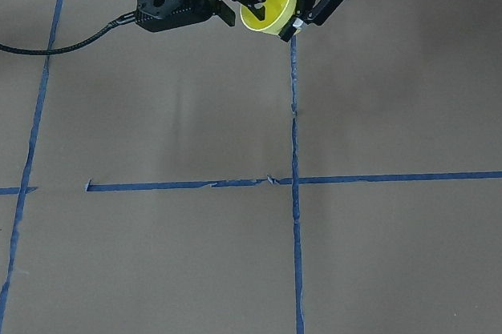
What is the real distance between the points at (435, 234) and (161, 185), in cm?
41.1
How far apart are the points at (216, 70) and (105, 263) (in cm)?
33.5
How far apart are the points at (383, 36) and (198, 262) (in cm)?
47.4
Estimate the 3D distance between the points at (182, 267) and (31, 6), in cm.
52.4
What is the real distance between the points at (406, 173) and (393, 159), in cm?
2.9
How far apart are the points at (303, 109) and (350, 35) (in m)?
0.162
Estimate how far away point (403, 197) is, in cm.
83.2
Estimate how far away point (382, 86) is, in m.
0.907
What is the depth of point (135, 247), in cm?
78.5
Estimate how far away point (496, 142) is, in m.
0.879
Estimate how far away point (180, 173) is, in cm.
83.4
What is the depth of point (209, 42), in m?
0.928
